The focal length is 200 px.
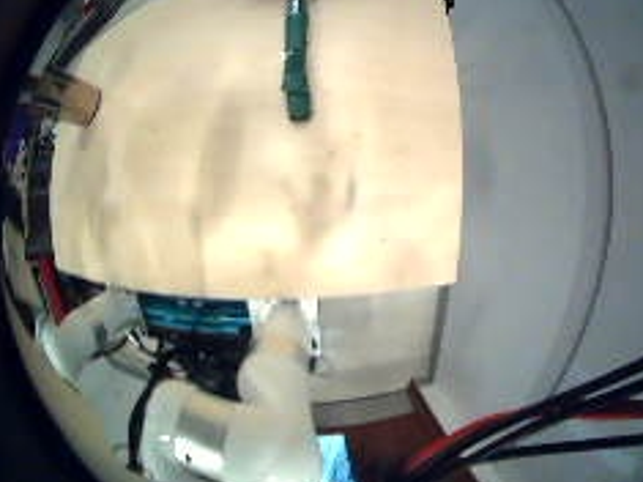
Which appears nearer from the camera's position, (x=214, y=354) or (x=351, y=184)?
(x=351, y=184)

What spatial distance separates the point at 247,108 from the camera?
305mm

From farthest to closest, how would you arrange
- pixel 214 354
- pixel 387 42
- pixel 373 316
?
pixel 373 316 → pixel 214 354 → pixel 387 42

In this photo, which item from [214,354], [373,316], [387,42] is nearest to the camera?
[387,42]

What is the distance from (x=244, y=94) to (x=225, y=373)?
2.069 ft

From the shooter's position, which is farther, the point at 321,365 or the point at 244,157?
the point at 321,365

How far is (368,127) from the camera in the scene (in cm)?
31.4

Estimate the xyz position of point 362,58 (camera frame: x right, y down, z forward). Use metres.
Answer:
(0.059, -0.334, 0.286)

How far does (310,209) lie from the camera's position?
341mm

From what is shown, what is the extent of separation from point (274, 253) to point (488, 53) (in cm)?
76.7

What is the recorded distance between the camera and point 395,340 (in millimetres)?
1265

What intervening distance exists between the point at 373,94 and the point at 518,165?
41.5 cm

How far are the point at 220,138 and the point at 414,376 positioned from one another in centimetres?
181.4

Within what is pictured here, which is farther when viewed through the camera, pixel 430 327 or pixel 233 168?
pixel 430 327

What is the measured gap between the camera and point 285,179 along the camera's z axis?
0.331m

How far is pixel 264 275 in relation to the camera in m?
0.362

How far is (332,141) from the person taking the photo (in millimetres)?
319

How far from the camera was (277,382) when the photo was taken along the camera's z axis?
222 mm

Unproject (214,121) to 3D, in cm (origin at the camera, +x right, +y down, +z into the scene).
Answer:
(-19.4, -19.7, 30.8)

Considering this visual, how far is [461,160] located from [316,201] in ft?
0.985

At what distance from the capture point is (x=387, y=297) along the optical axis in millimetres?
1185

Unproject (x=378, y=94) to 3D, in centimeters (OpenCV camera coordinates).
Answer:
(9.2, -26.2, 30.1)

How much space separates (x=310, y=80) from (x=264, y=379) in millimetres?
445
